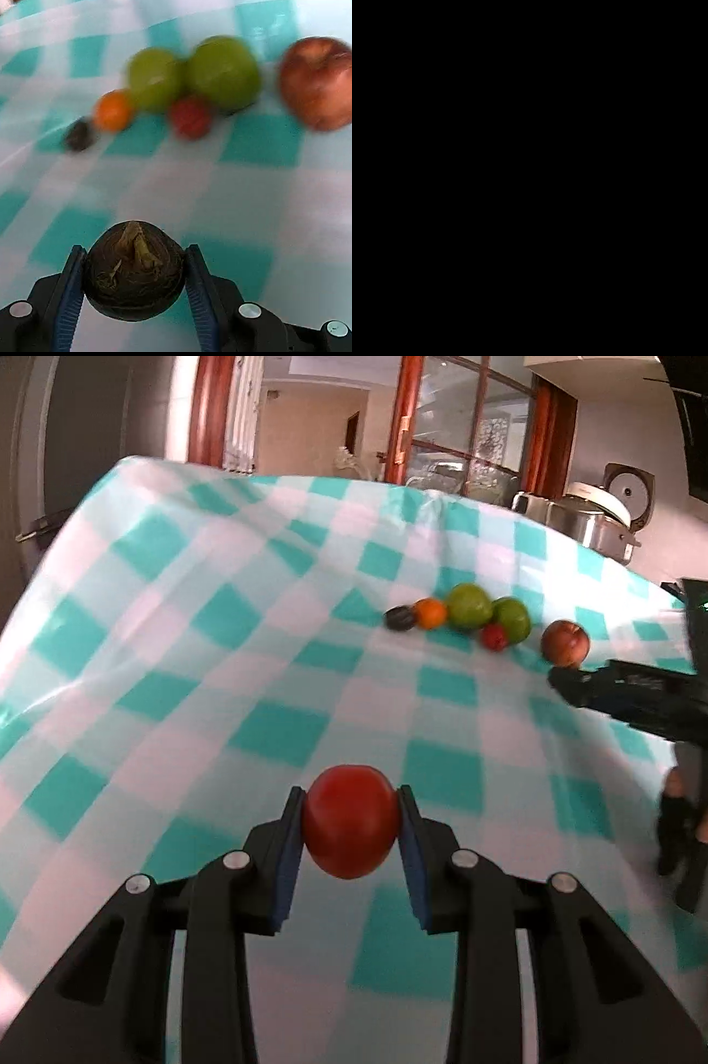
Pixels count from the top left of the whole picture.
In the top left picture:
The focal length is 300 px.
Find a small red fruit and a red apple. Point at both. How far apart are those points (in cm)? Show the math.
Small red fruit: at (190, 119), depth ≈ 22.1 cm
Red apple: at (324, 83), depth ≈ 14.1 cm
Gap in the image plane ≈ 6.8 cm
Depth gap = 22.1 − 14.1 = 8.0 cm
Distance = √(gap in the image plane² + depth gap²) = √(6.8² + 8.0²) = 10.5 cm
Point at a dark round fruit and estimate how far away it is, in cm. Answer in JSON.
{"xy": [134, 278], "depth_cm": 10.3}
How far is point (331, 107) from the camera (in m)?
0.15
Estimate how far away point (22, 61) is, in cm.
39.3
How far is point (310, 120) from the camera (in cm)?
16.3
